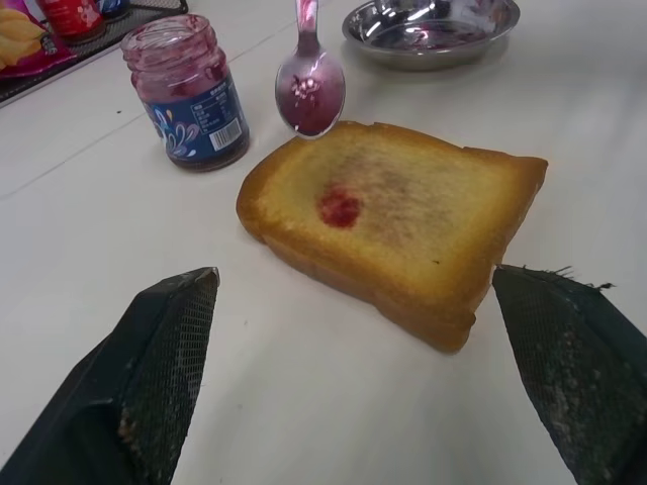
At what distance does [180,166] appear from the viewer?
0.27 m

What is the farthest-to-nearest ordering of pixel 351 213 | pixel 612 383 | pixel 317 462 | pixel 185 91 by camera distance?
pixel 185 91
pixel 351 213
pixel 317 462
pixel 612 383

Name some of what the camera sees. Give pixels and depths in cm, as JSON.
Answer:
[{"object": "round steel dish", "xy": [433, 26], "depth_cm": 35.7}]

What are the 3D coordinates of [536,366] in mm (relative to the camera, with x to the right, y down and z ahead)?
(43, 25, 82)

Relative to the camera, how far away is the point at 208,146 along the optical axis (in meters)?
0.25

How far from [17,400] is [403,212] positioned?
191 millimetres

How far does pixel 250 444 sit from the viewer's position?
0.486 ft

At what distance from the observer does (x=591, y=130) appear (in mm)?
241

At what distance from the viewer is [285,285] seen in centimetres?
19.6

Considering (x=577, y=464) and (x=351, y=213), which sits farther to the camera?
(x=351, y=213)

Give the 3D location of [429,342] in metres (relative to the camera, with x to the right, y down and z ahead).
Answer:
(0.041, 0.038, 0.158)

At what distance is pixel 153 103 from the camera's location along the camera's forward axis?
231 mm

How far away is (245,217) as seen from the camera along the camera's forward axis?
0.21 metres

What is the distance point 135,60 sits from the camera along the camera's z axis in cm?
21.6

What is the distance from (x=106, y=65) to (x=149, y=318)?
0.46 m

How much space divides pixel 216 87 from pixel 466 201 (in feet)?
0.51

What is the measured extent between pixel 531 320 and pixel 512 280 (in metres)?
0.01

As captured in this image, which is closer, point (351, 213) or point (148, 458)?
point (148, 458)
